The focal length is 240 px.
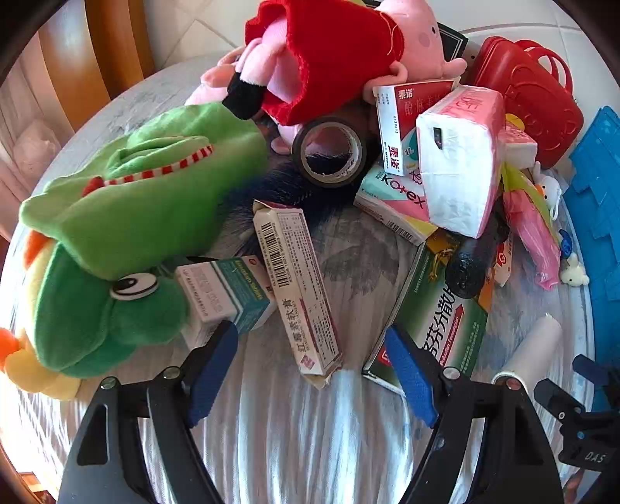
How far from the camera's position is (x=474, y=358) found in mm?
142

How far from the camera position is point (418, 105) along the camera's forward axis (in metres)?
0.130

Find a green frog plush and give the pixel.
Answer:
(116, 240)

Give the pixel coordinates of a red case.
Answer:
[531, 92]

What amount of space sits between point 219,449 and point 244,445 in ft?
0.068

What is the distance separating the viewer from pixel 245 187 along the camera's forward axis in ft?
0.542

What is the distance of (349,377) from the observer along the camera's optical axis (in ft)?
0.495

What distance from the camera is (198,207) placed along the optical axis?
0.139 meters

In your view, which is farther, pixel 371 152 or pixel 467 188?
pixel 371 152

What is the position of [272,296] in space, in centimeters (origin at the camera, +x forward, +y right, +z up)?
(13.4, -2.0, -2.0)

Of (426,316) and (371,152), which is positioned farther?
(371,152)

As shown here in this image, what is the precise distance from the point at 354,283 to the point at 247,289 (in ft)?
0.293

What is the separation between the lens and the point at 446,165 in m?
0.116

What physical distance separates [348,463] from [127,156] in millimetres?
269

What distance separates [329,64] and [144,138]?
0.575 ft

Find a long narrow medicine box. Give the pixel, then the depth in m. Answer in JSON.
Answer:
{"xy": [296, 289], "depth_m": 0.125}

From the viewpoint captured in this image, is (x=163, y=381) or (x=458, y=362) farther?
(x=458, y=362)

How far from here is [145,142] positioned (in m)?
0.140

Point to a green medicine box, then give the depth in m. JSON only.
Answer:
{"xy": [433, 310], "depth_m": 0.158}

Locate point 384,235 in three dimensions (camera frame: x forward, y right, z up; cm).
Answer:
(20.4, 6.8, 2.3)

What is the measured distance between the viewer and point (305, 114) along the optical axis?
0.460 feet

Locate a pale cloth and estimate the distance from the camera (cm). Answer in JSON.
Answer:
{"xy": [279, 426], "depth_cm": 13.3}
